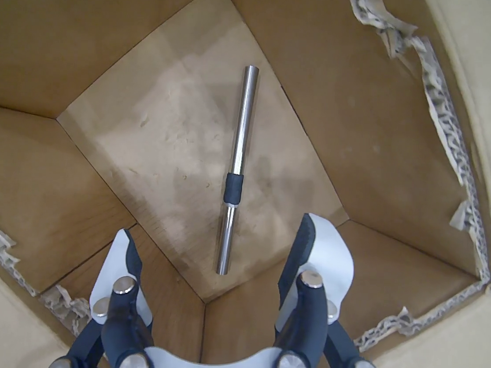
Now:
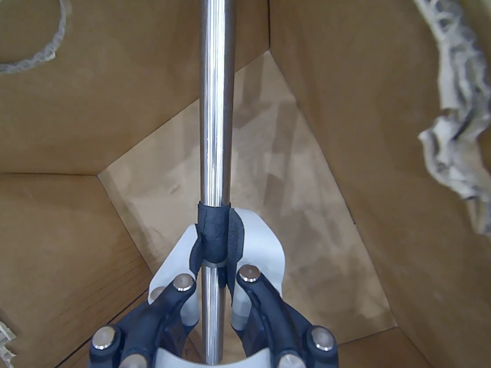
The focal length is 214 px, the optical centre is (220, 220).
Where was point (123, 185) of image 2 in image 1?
[87, 124]
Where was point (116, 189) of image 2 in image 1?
[80, 130]
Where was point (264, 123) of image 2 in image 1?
[224, 49]
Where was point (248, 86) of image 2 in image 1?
[205, 15]
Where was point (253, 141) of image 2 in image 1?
[216, 66]
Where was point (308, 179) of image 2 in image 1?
[267, 99]
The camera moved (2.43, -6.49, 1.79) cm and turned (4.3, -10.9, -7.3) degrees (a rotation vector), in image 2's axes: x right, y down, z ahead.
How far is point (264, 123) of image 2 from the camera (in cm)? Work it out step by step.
Match in image 1: (224, 49)
Lens distortion: too large to triangulate
Depth ≈ 19.2 cm
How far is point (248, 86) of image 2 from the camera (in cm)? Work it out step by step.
Match in image 1: (205, 15)
Lens distortion: too large to triangulate
Depth ≈ 18.9 cm
